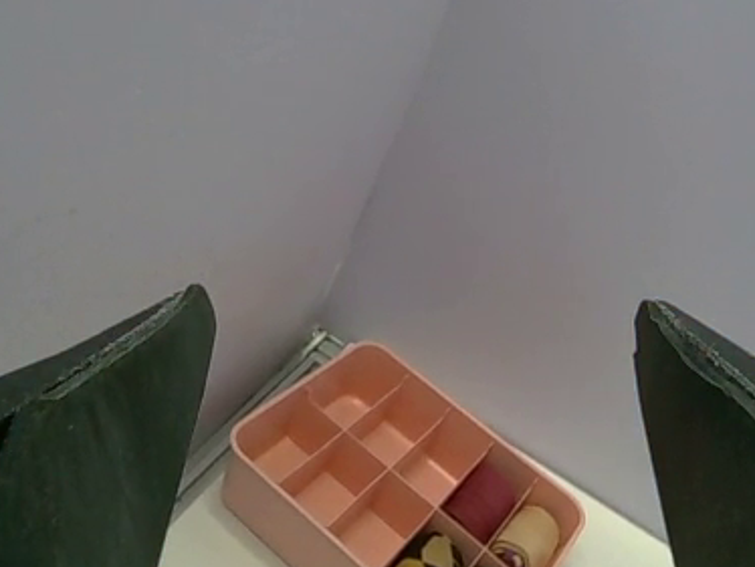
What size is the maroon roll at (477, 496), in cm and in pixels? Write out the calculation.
Physical size ~ 5.4 cm
Edges: (462, 483), (503, 519)
Size in the image = sqrt((503 - 462)**2 + (519 - 483)**2) = 55 px
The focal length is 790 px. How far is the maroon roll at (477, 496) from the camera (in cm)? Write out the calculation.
Distance from the camera = focal length * physical size / size in the image = 790 * 5.4 / 55 = 77.6 cm
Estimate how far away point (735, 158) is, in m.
0.755
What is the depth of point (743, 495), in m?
0.096
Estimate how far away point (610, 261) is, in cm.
83.9
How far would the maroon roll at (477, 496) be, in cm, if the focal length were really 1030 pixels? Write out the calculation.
Distance from the camera = focal length * physical size / size in the image = 1030 * 5.4 / 55 = 101.1 cm
